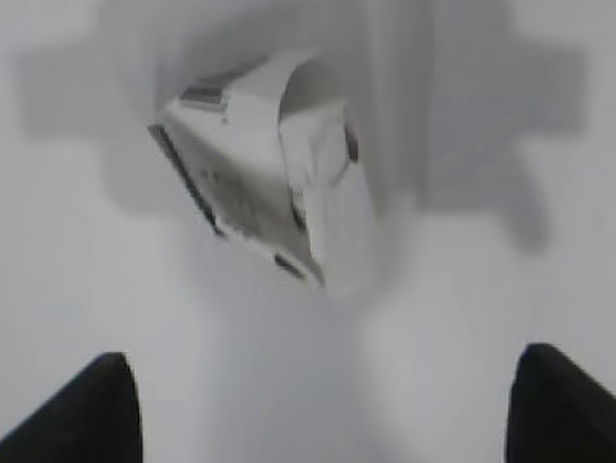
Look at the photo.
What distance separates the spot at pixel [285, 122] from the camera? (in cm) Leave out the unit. 18.4
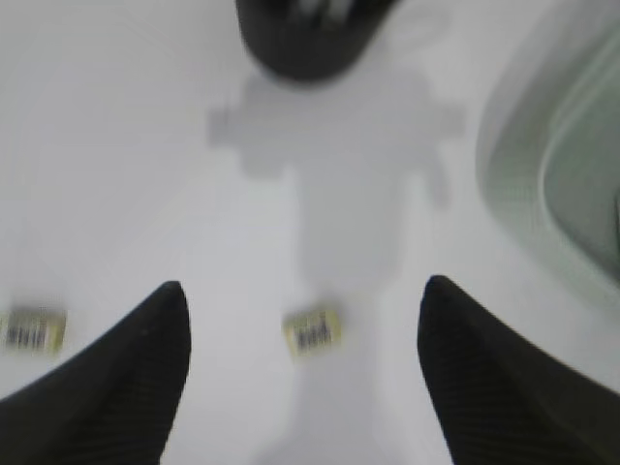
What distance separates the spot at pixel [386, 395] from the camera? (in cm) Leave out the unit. 29.1
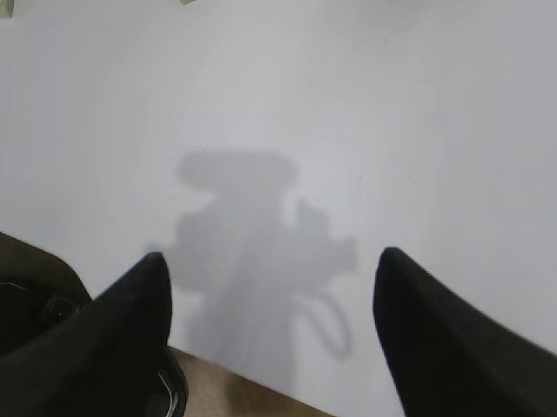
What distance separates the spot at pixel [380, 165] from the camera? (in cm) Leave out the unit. 33.5
